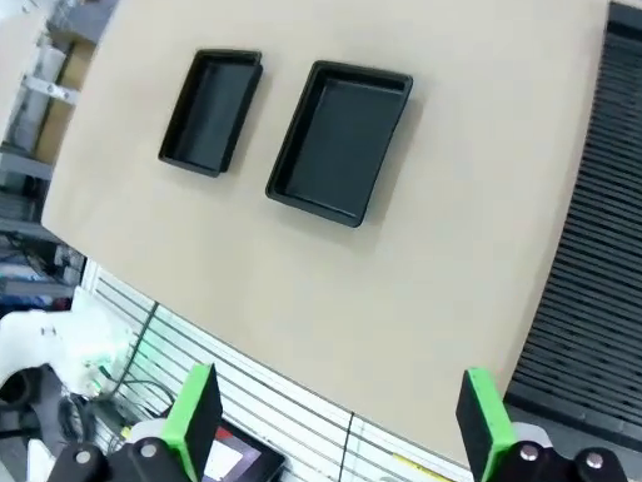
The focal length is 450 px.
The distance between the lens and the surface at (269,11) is 637 mm.
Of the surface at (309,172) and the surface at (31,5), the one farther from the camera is the surface at (31,5).
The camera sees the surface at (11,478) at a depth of 2495 mm.
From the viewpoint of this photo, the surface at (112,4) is 2399 mm away.
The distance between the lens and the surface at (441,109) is 501 mm.
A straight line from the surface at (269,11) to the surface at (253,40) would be 55 mm long.
